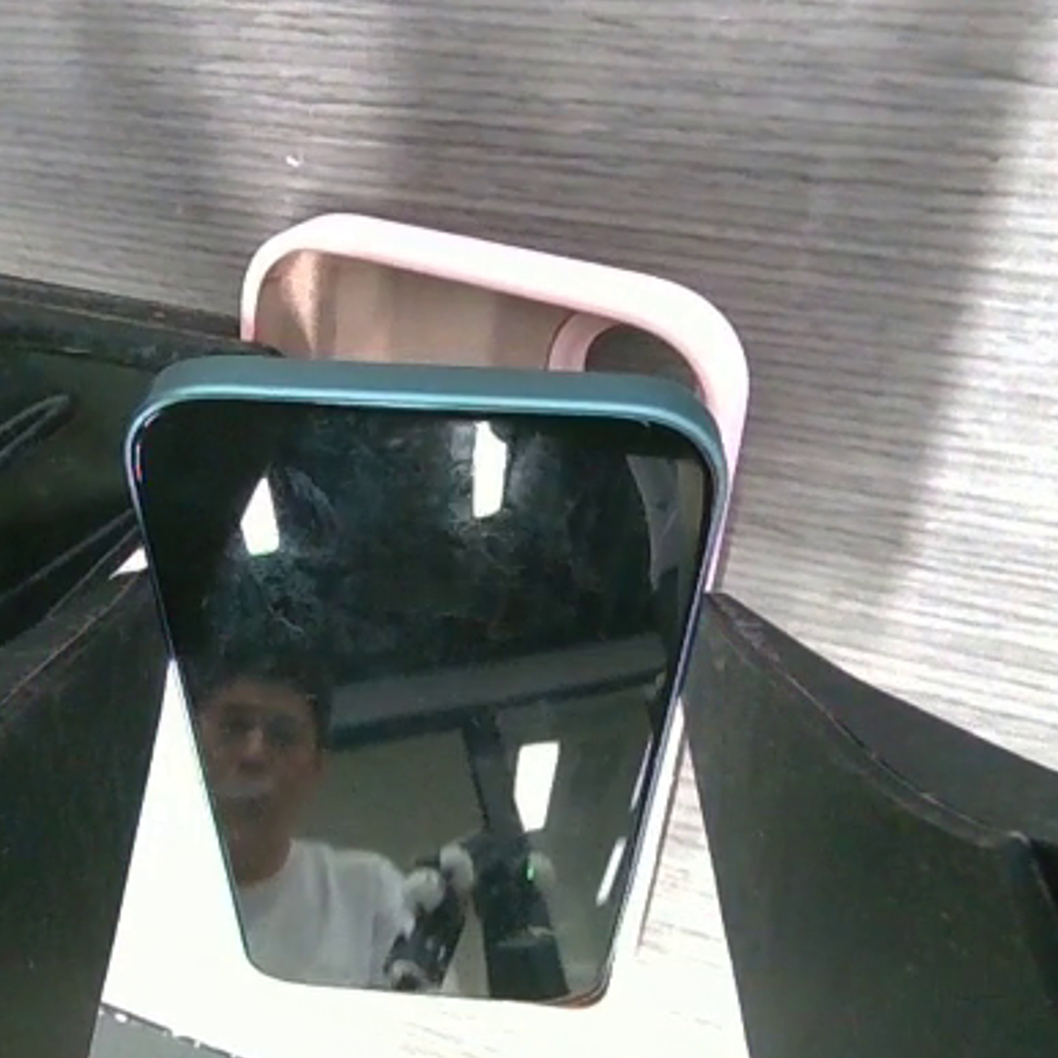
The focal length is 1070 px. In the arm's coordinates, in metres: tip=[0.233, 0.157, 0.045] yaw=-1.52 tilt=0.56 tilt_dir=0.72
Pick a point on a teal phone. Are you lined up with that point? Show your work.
Teal phone: at (425, 679)
Spot straight below the gripper: (421, 614)
Error right in the image ≈ 0.005 m
Error up in the image ≈ -0.004 m
Image right, in the arm's axes = (cos(yaw), sin(yaw)) = (cos(-1.52), sin(-1.52)) = (0.051, -0.999)
Image up, in the arm's axes = (-sin(yaw), cos(yaw)) = (0.999, 0.051)
Move = error right * image right + error up * image up = 0.005 * (0.051, -0.999) + (-0.004) * (0.999, 0.051) = (-0.004, -0.005) m
Goal = tip + move = (0.233, 0.157) + (-0.004, -0.005) = (0.229, 0.152) m
Distance to move = sqrt((-0.004)^2 + (-0.005)^2) = 0.006 m
Lined up (within 0.02 m)? 0.006 < 0.02, so yes
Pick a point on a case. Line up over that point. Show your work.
Case: at (493, 282)
Spot straight below the gripper: (421, 614)
Error right in the image ≈ 0.001 m
Error up in the image ≈ 0.041 m
Image right, in the arm's axes = (cos(yaw), sin(yaw)) = (cos(-1.52), sin(-1.52)) = (0.051, -0.999)
Image up, in the arm's axes = (-sin(yaw), cos(yaw)) = (0.999, 0.051)
Move = error right * image right + error up * image up = 0.001 * (0.051, -0.999) + 0.041 * (0.999, 0.051) = (0.041, 0.001) m
Goal = tip + move = (0.233, 0.157) + (0.041, 0.001) = (0.274, 0.158) m
Distance to move = sqrt(0.041^2 + 0.001^2) = 0.041 m
Lined up before moving (within 0.02 m)? 0.041 >= 0.02, so no
